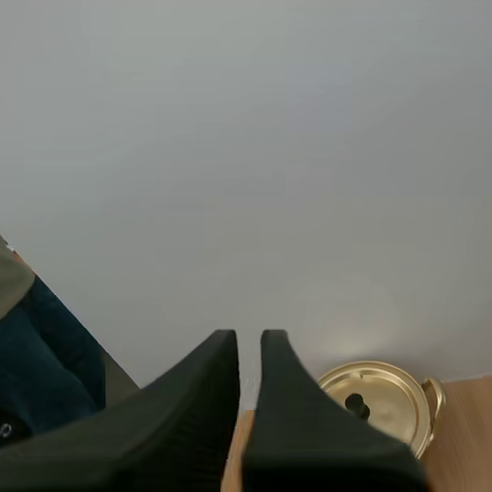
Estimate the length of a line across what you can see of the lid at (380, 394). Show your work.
Real size ≈ 13.8 cm
Opposite edges: (340, 367), (430, 427)
Apparent size = √((430 - 340)² + (427 - 367)²) = 108 px
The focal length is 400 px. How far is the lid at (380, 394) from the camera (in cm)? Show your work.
Distance = focal length · real size / apparent size = 400 · 13.8 / 108 = 51.1 cm
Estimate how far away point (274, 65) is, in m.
0.341
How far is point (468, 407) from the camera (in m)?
0.518
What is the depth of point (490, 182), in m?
0.404
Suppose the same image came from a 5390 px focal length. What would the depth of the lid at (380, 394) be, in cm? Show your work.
Distance = focal length · real size / apparent size = 5390 · 13.8 / 108 = 688.7 cm
